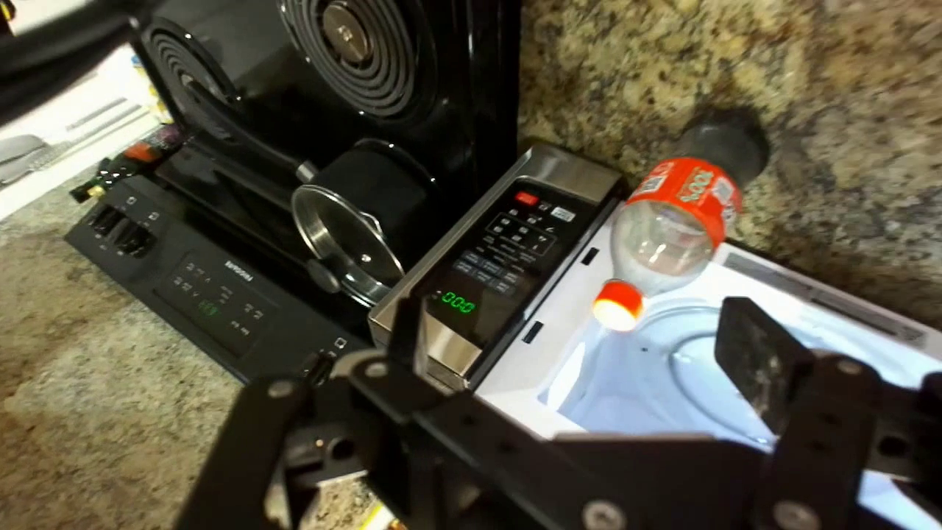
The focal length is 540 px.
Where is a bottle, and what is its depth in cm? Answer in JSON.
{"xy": [678, 212], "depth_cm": 37.5}
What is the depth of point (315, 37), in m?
0.60
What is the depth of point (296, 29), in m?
0.61
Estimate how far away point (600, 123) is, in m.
0.53
